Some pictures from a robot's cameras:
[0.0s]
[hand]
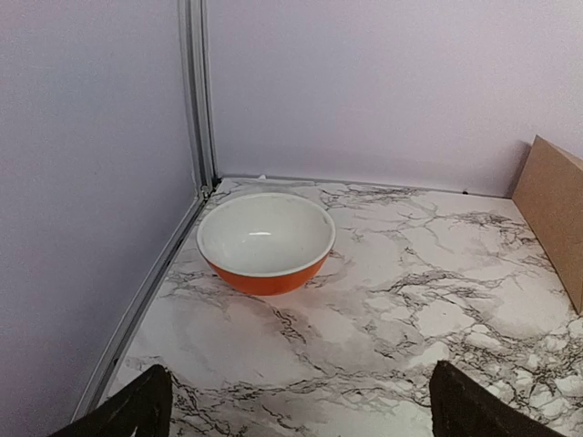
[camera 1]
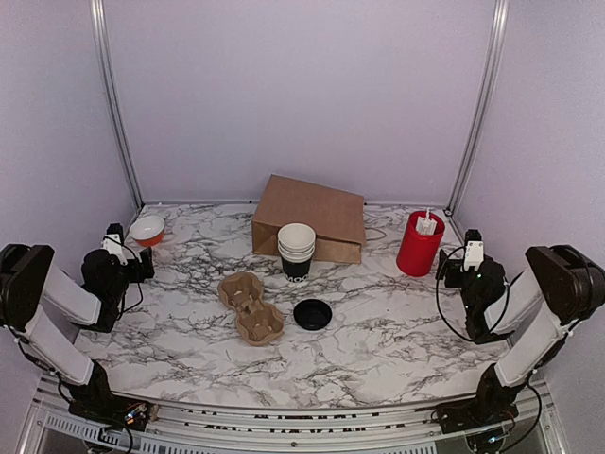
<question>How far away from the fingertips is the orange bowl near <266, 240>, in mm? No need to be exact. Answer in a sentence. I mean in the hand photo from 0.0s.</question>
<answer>The distance separating the orange bowl near <266, 240> from the fingertips is 212 mm.</answer>
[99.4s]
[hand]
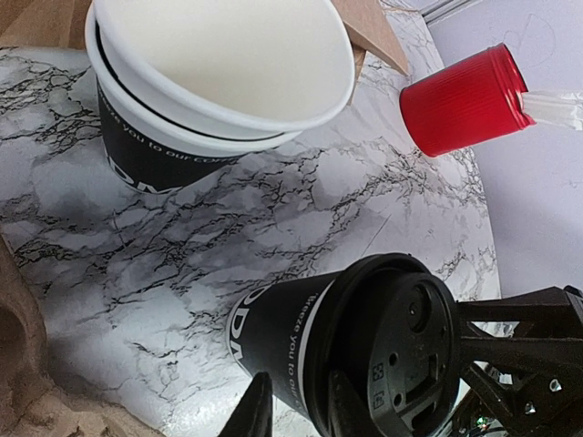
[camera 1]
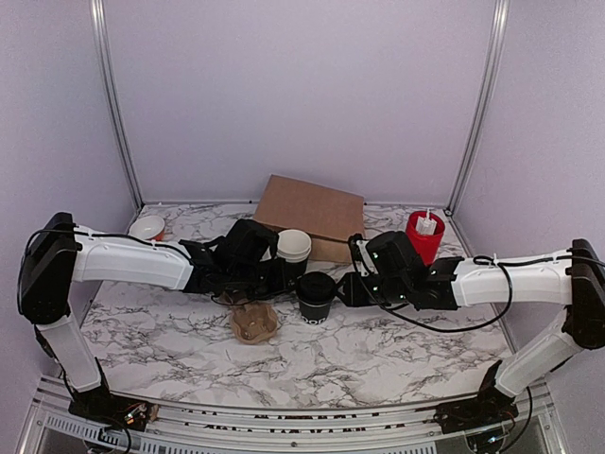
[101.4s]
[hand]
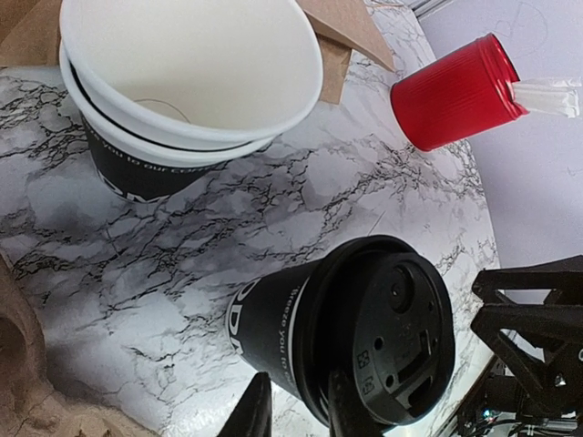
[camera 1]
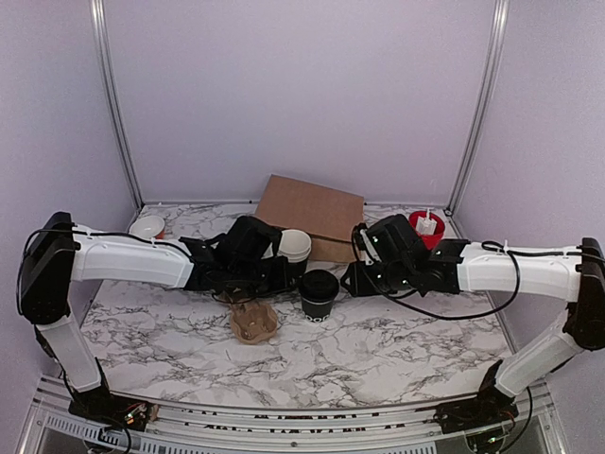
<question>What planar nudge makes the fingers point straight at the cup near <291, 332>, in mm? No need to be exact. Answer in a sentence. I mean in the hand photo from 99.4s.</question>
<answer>In the plane perpendicular to the gripper's axis, the tool must move to align with the cup near <291, 332> by 3 mm left and 3 mm up.</answer>
